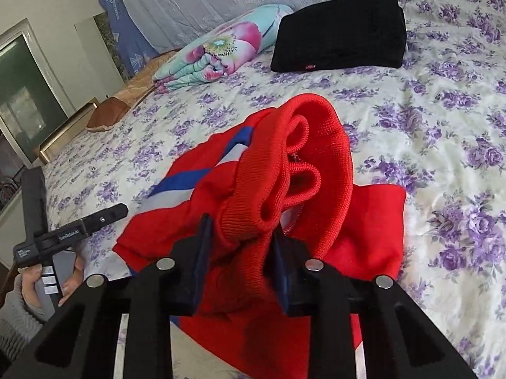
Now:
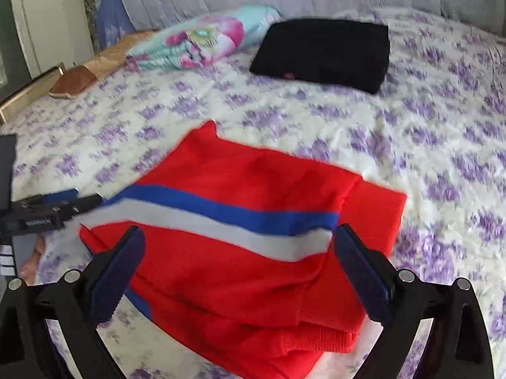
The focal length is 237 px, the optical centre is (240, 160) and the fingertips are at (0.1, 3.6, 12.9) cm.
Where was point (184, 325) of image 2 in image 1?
[211, 331]
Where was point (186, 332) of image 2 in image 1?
[212, 337]
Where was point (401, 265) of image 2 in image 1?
[445, 250]
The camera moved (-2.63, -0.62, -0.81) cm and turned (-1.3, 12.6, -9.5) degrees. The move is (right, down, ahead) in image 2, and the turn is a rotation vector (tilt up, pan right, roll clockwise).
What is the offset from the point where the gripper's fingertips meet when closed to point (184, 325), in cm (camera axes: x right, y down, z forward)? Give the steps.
Match in image 1: (211, 331)
Lens distortion: large, but it mostly cancels out here
Corrected for the turn = (211, 331) rotated by (1.3, -12.6, 9.5) degrees = (127, 322)
Shift in x = 127 − 184 = -57 px
Pixels from centre = 127 − 240 = -113 px
Depth = (focal length × move right − pixels from centre × move ahead) ÷ shift = (237 × (-2.63) − (-113) × (-0.81)) ÷ (-57) = (-623.31 − 91.53) ÷ (-57) = -714.84 ÷ (-57) = 12.5 cm
Right of the camera ≈ -3.7 cm
Down from the camera ≈ 10.9 cm
From the fingertips = (right, down, depth) − fingertips = (-3.7, 10.9, 12.5) − (0.1, 3.6, 12.9) = (-3.8, 7.3, -0.4) cm
Between the fingers? no
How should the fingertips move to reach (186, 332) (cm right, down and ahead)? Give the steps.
Match in image 1: (212, 337)
Lens distortion: large, but it mostly cancels out here
Corrected for the turn = (212, 337) rotated by (1.3, -12.6, 9.5) degrees = (127, 328)
Shift in x = 127 − 186 = -59 px
Pixels from centre = 127 − 240 = -113 px
Depth = (focal length × move right − pixels from centre × move ahead) ÷ shift = (237 × (-2.63) − (-113) × (-0.81)) ÷ (-59) = (-623.31 − 91.53) ÷ (-59) = -714.84 ÷ (-59) = 12.1 cm
Right of the camera ≈ -3.6 cm
Down from the camera ≈ 11.1 cm
From the fingertips = (right, down, depth) − fingertips = (-3.6, 11.1, 12.1) − (0.1, 3.6, 12.9) = (-3.7, 7.5, -0.8) cm
Between the fingers? no
